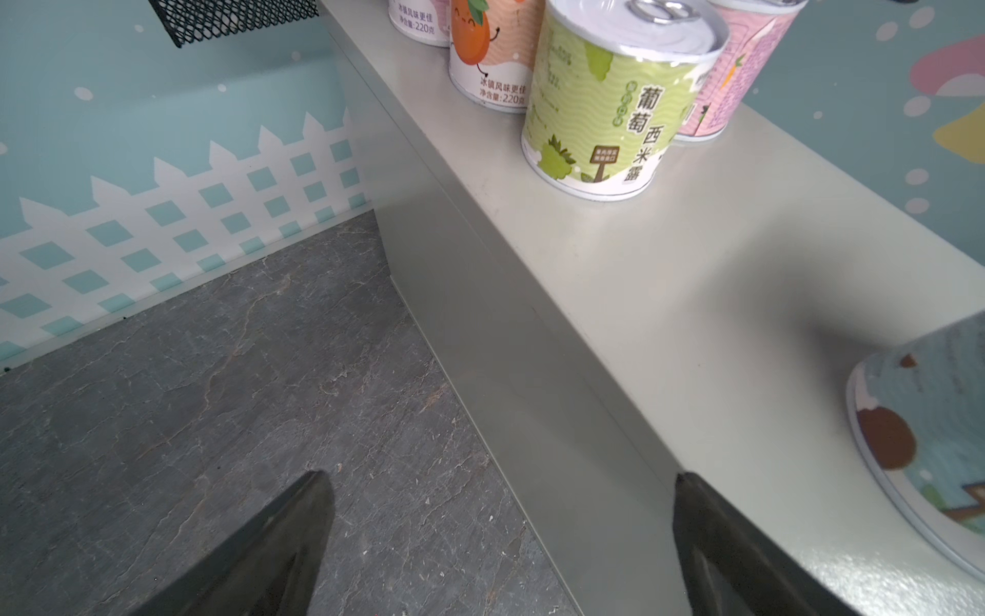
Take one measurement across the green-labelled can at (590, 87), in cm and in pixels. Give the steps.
Real span: about 6.9 cm
Opposite edges: (532, 76), (691, 108)
Span in pixels = sqrt((691 - 532)^2 + (108 - 76)^2) = 162 px
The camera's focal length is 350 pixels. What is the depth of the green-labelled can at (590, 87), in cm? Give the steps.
Distance from the camera = focal length * real span / span in pixels = 350 * 6.9 / 162 = 14.9 cm
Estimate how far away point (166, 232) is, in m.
0.470
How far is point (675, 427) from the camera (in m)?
0.118
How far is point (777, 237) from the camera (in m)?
0.172
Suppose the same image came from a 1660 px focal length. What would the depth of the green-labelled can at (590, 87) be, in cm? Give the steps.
Distance from the camera = focal length * real span / span in pixels = 1660 * 6.9 / 162 = 70.7 cm
